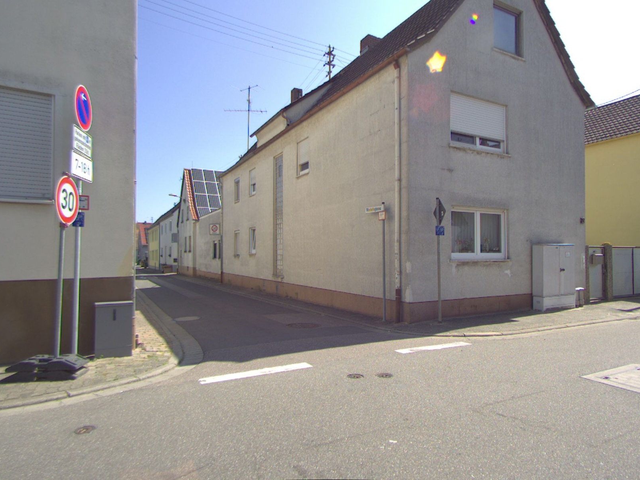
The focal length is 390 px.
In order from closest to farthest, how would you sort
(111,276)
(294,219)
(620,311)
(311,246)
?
(111,276) → (620,311) → (311,246) → (294,219)

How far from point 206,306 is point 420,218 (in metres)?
6.85

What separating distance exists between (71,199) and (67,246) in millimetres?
724

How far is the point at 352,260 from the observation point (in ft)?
35.2

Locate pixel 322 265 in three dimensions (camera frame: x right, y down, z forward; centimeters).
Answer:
(8, 75, 1221)

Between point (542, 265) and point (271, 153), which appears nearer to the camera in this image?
point (542, 265)

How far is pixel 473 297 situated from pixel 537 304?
6.93 ft

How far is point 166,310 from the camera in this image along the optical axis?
1124cm

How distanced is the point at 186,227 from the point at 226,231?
13024 mm

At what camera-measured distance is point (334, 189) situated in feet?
37.9

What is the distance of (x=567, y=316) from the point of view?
9143 millimetres

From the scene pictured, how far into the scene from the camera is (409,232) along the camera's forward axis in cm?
890

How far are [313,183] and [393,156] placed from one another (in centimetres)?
420

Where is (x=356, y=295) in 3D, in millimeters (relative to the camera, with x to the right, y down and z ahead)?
(972, 1442, 10544)

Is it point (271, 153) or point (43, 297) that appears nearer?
point (43, 297)

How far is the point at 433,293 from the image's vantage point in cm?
913

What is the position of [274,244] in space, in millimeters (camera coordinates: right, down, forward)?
(-1864, 158, 16123)

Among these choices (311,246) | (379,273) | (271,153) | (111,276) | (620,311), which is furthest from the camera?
(271,153)

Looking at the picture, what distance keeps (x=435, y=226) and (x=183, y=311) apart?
7118 millimetres

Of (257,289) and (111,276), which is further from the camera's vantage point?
(257,289)

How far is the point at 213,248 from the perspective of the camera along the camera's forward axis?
26.9 metres

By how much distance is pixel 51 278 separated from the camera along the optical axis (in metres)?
5.80

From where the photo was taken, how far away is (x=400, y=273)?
8.92 meters
